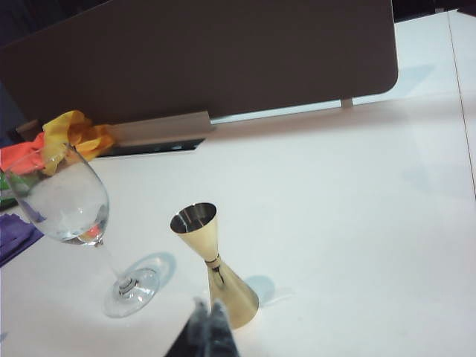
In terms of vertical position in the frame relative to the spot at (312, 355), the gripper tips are further up.
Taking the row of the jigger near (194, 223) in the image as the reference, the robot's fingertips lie below it.
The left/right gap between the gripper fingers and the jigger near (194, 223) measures 1.5 in to the left.
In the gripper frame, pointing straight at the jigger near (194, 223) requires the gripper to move down.
